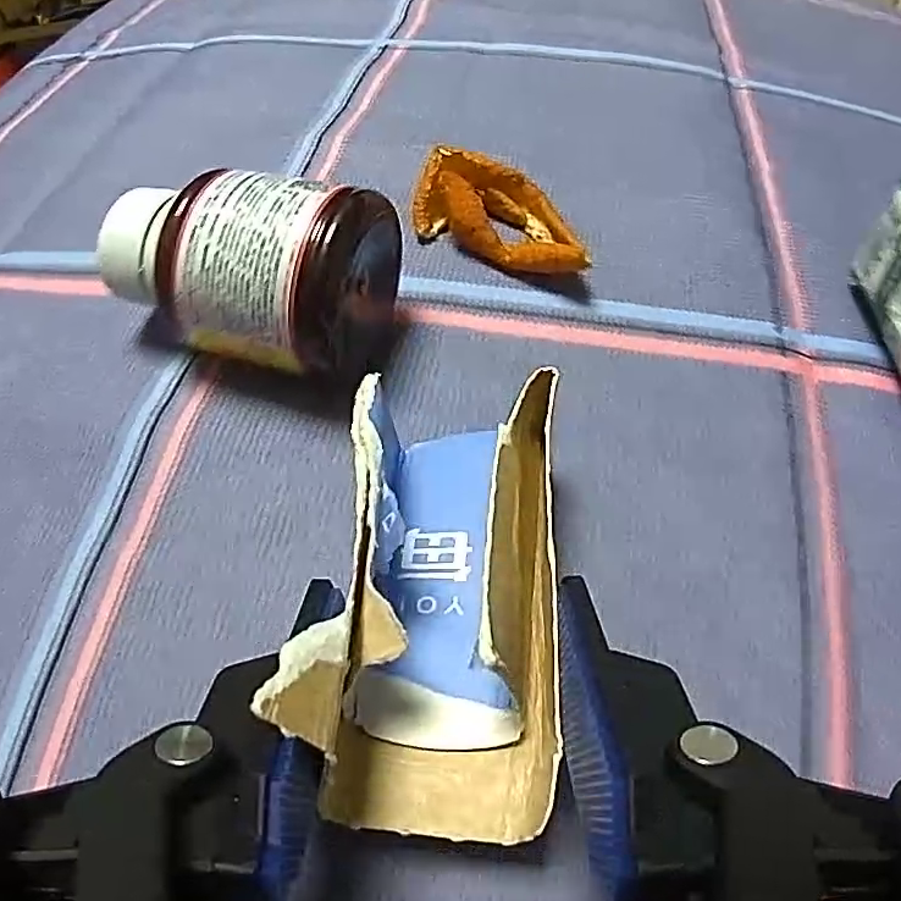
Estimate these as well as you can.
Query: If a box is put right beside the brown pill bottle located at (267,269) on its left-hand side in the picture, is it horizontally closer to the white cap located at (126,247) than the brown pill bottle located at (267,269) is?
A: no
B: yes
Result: B: yes
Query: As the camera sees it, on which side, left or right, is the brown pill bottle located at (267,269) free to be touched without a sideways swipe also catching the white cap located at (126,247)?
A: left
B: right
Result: B: right
